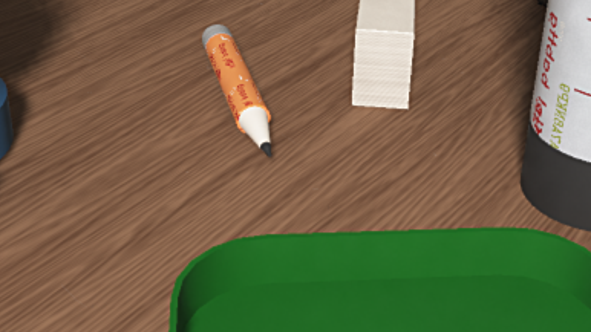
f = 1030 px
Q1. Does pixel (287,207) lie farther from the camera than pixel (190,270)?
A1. yes

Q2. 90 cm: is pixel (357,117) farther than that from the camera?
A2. no

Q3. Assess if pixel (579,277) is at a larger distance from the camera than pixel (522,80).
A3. no

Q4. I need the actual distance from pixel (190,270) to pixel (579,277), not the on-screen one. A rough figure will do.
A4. about 17 cm

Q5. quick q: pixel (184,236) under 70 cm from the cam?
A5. yes

